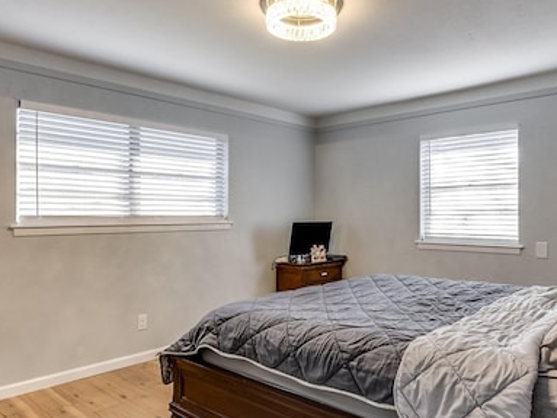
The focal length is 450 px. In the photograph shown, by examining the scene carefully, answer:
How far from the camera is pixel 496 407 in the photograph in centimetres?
139

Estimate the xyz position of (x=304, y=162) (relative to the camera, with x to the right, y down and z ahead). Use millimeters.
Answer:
(319, -555, 5375)

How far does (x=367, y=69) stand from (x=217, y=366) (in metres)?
2.52

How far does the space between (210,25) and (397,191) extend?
8.87ft

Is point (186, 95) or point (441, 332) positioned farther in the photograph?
point (186, 95)

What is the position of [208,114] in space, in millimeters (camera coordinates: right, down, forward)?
(-676, -923, 4435)

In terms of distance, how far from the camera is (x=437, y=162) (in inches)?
176

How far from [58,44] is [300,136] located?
9.18 ft

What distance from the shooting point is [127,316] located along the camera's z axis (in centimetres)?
385

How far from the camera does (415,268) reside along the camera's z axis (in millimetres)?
4540

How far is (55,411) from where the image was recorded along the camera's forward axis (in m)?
2.96

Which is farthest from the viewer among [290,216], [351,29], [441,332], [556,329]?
[290,216]

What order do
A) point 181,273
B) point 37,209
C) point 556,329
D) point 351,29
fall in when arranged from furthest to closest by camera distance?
point 181,273
point 37,209
point 351,29
point 556,329

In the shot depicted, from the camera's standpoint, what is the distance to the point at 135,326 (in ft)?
12.8

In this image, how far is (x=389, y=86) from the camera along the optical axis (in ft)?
13.4

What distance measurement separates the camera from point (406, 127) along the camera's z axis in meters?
4.66

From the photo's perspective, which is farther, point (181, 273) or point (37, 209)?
point (181, 273)

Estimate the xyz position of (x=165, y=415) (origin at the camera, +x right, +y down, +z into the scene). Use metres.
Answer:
(-0.71, 1.31, 2.87)

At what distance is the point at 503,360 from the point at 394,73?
2.78 m

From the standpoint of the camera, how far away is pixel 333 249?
17.3 ft

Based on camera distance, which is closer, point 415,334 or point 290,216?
point 415,334

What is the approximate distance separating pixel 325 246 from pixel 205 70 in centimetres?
237

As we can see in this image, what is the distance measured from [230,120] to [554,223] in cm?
312
